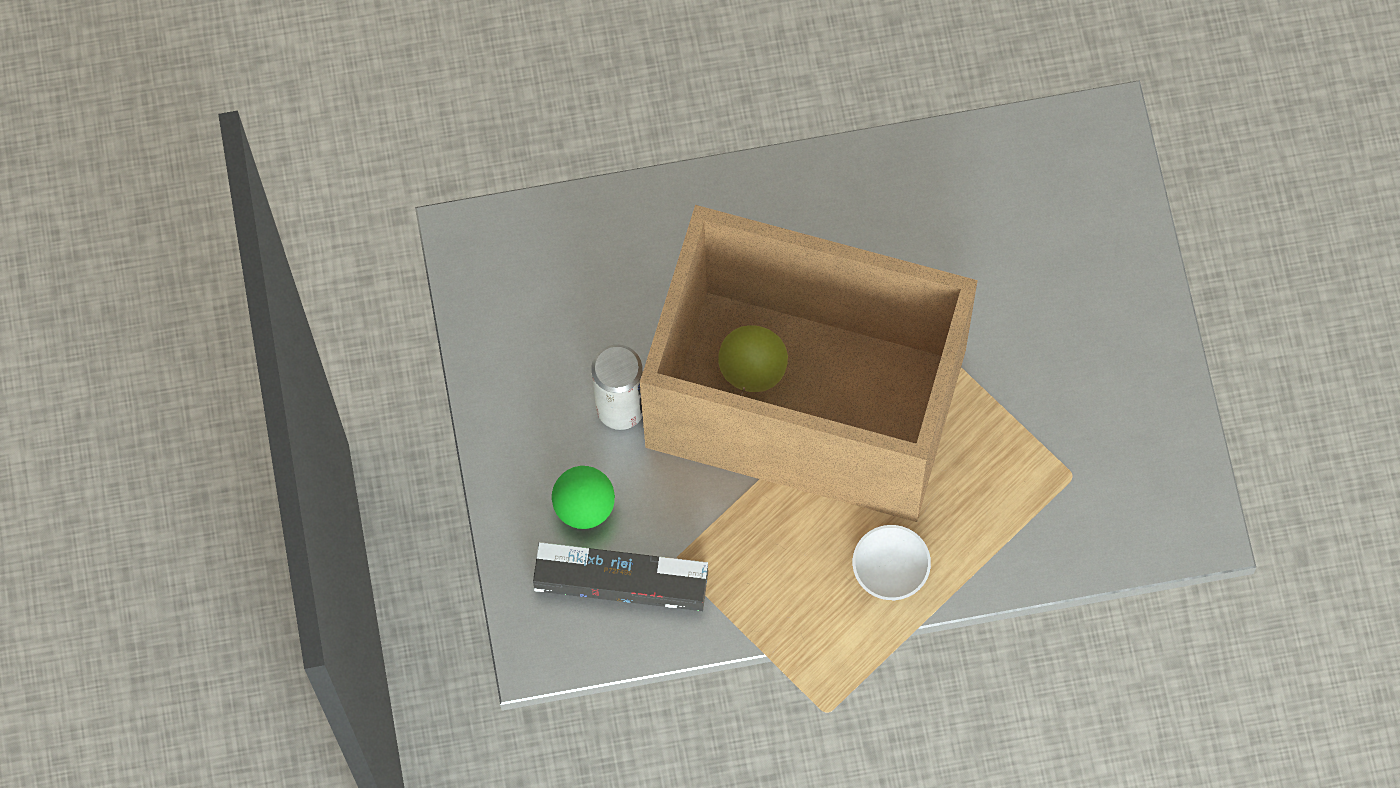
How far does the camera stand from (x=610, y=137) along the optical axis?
4.994 metres

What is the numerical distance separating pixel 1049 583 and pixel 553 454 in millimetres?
544

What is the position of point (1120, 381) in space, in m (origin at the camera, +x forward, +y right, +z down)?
(4.033, 0.451, -0.013)

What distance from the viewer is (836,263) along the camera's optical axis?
3867mm

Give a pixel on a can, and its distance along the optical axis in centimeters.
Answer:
(617, 386), 389.7 centimeters

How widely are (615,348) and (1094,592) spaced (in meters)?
0.567

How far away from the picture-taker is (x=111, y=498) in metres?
4.845

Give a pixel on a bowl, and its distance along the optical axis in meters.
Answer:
(891, 562), 3.967 meters

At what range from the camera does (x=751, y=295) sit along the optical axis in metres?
4.034

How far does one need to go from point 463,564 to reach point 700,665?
0.925m

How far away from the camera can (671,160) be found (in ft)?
16.348

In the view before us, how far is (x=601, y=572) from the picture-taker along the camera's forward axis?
12.900 feet

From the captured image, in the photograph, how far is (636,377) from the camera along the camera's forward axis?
3900 mm

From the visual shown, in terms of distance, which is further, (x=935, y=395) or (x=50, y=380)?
(x=50, y=380)

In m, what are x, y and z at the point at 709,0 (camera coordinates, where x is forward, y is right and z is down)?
(5.055, 0.013, -0.529)

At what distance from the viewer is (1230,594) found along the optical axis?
4.787 metres

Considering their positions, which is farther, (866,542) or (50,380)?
(50,380)

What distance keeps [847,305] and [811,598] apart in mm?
312

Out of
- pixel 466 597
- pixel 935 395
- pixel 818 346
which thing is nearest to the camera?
pixel 935 395
